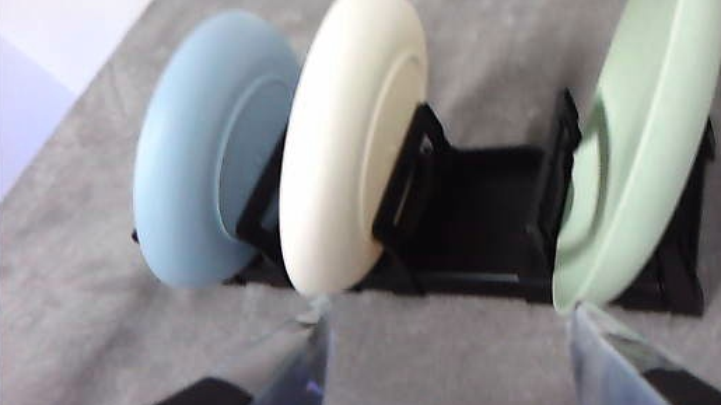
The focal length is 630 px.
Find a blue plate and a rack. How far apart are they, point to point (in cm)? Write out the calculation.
Blue plate: pixel (210, 150), depth ≈ 38.8 cm
Rack: pixel (483, 206), depth ≈ 45.0 cm
Offset across the image ≈ 17.4 cm
Depth offset = 45.0 − 38.8 = 6.2 cm
Distance = √(offset across the image² + depth offset²) = √(17.4² + 6.2²) = 18.5 cm
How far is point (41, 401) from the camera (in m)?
0.546
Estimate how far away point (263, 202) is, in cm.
45.2
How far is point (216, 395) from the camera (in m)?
0.089
